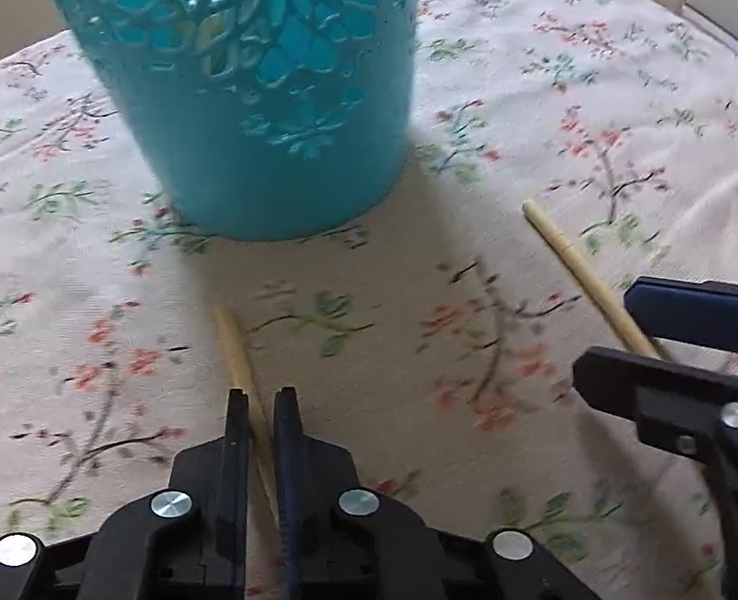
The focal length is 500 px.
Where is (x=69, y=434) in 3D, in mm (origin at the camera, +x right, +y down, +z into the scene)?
(-84, 41, 122)

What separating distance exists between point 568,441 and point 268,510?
0.079 meters

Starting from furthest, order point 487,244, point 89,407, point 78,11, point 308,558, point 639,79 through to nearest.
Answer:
1. point 639,79
2. point 487,244
3. point 89,407
4. point 78,11
5. point 308,558

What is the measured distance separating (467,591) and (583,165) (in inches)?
6.42

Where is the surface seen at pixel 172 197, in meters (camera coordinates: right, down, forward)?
(-0.067, -0.036, 0.162)

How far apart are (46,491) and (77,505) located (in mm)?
11

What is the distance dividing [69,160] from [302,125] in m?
0.135

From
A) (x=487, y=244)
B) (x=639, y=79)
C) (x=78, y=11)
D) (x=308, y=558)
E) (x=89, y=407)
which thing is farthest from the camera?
(x=639, y=79)

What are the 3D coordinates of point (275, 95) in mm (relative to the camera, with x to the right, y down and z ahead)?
(-21, -50, 114)

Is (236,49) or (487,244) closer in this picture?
(236,49)

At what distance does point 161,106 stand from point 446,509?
0.126m

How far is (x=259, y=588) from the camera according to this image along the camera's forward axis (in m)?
0.102

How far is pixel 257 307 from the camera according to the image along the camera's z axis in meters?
0.149

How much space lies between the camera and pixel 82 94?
224mm

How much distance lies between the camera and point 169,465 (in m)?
0.119

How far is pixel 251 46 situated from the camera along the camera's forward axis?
0.329ft

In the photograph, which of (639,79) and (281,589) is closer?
(281,589)

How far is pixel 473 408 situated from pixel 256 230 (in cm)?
8.8

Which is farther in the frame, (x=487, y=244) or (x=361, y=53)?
(x=487, y=244)

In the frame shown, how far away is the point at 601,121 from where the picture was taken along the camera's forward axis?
0.646 ft

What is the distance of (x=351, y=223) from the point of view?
0.549 feet

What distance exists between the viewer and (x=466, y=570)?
73 mm

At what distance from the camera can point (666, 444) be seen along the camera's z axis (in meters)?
0.095
